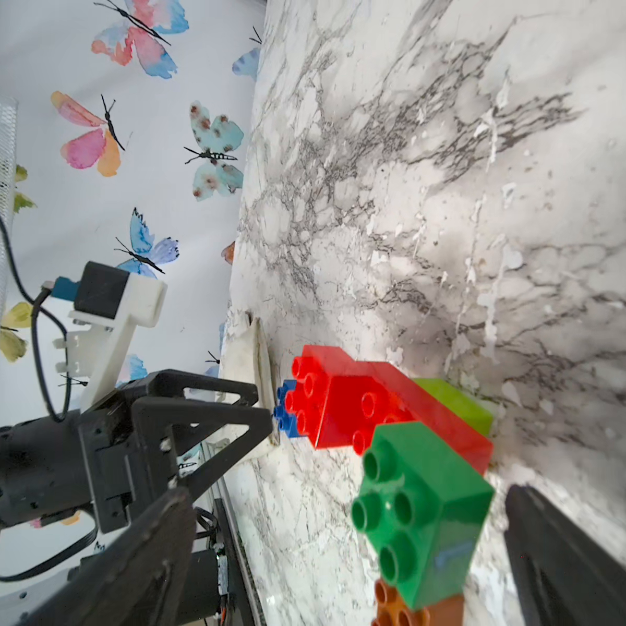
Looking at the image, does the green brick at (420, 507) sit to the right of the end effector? yes
